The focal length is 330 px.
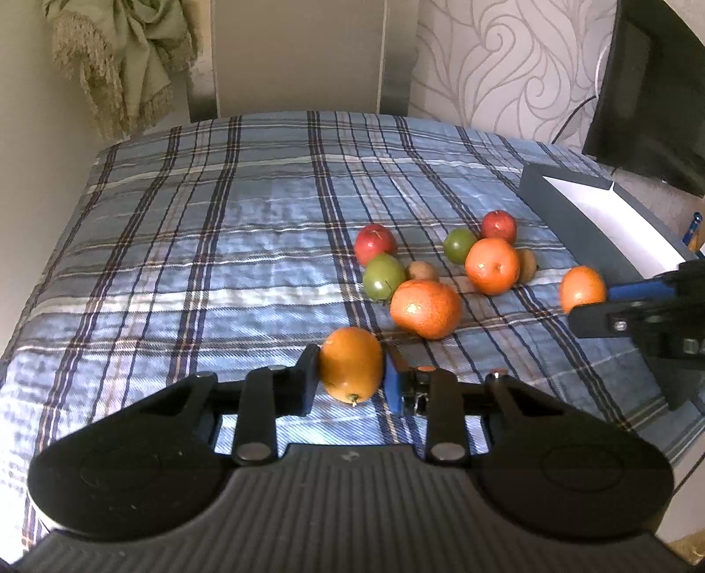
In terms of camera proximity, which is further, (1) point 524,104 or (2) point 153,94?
(1) point 524,104

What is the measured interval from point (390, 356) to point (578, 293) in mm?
119

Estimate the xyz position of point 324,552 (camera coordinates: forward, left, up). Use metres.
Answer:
(0.036, 0.004, -0.041)

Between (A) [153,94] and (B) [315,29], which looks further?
(B) [315,29]

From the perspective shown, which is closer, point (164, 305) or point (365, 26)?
point (164, 305)

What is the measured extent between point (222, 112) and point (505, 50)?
1.864ft

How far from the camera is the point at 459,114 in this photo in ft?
1.973

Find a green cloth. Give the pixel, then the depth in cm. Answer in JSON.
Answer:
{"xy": [115, 57], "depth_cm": 26.6}

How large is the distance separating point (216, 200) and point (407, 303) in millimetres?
220

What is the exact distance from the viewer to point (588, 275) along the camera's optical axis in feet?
0.509

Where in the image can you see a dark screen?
(652, 97)

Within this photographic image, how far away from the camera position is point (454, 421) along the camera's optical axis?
73 mm

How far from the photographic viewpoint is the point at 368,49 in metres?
0.456

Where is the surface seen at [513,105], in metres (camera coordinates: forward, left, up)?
(0.589, -0.356, 0.379)

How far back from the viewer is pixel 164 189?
12.25 inches

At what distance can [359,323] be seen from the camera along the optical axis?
19.5 centimetres

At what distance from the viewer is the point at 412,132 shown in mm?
434

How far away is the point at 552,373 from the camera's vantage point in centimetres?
16.1

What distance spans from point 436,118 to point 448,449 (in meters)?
0.671
